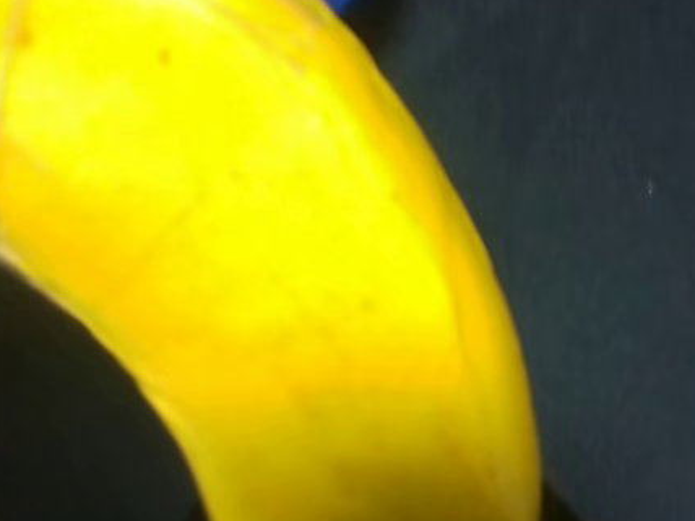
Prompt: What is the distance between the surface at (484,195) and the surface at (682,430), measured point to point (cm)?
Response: 10.4

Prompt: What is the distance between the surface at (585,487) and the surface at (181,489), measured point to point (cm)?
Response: 12.8

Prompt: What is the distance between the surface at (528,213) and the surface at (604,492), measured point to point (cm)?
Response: 9.7

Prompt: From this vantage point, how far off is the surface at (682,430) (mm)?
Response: 318

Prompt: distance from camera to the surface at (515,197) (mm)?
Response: 290

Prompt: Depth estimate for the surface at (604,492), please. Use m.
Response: 0.320

